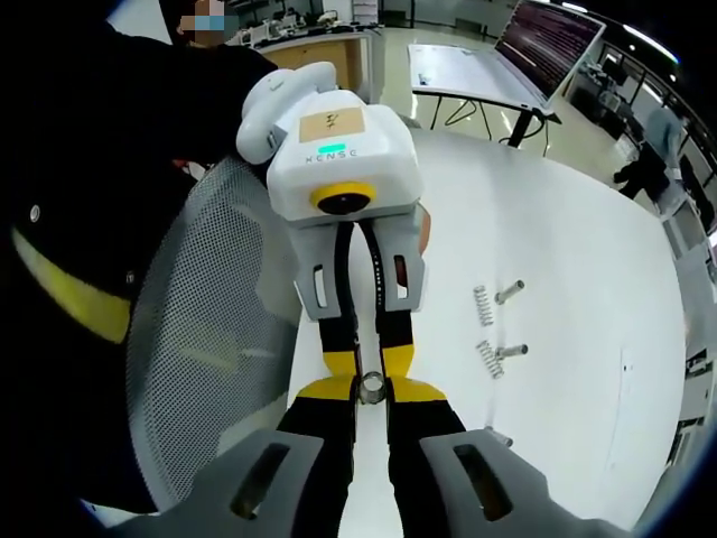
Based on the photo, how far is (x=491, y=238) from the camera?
324 mm

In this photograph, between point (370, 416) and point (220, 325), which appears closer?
point (220, 325)

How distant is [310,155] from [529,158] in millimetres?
551

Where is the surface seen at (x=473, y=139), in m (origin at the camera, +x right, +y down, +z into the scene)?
(0.231, -0.294, 0.422)

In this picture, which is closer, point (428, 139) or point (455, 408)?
point (455, 408)

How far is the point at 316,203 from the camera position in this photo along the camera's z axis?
94 millimetres

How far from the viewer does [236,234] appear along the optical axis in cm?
23.5

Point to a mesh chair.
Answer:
[214,337]

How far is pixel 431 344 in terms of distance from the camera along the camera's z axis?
272 millimetres

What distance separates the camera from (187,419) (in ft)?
0.521

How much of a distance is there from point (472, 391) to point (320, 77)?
1.064 feet

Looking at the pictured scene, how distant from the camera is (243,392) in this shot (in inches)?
9.27

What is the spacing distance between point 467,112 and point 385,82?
38.82 inches

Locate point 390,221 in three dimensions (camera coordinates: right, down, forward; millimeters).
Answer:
(14, -32, 140)

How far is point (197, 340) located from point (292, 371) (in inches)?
4.90

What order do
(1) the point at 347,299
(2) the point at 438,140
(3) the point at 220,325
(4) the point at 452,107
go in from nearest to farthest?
(1) the point at 347,299, (3) the point at 220,325, (2) the point at 438,140, (4) the point at 452,107

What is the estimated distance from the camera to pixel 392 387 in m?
0.099

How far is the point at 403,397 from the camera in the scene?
8.7 centimetres
